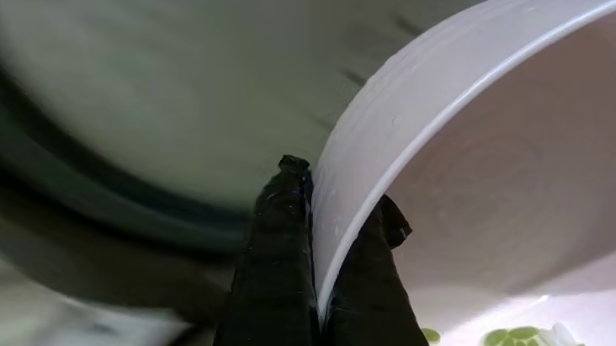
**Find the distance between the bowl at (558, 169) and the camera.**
~0.162 metres

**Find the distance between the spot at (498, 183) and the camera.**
~0.165 metres

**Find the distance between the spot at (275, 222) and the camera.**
~0.113 metres

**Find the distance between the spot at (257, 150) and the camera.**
~0.186 metres

